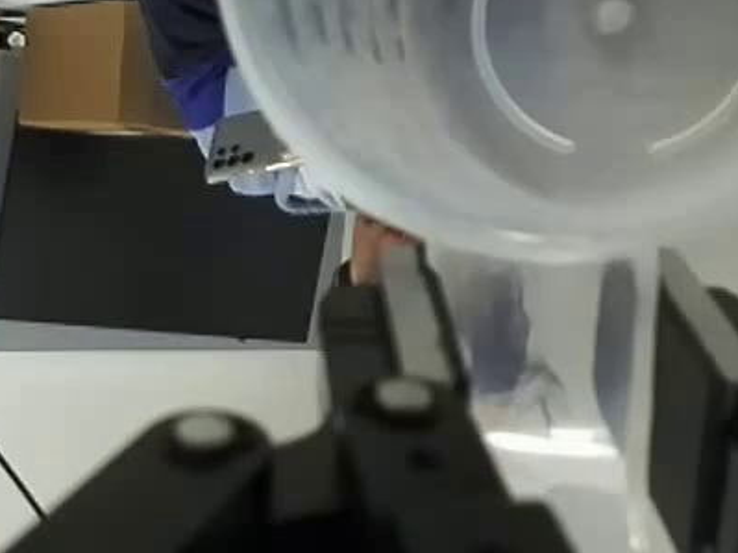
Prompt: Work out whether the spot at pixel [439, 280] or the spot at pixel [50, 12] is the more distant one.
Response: The spot at pixel [50, 12]

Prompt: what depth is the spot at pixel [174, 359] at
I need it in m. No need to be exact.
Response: Approximately 2.6 m

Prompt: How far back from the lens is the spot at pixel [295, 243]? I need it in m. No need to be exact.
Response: Approximately 2.6 m

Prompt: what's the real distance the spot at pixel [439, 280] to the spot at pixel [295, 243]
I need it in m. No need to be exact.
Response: Approximately 2.5 m

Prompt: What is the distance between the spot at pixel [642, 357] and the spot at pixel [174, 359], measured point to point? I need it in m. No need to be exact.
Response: Approximately 2.5 m

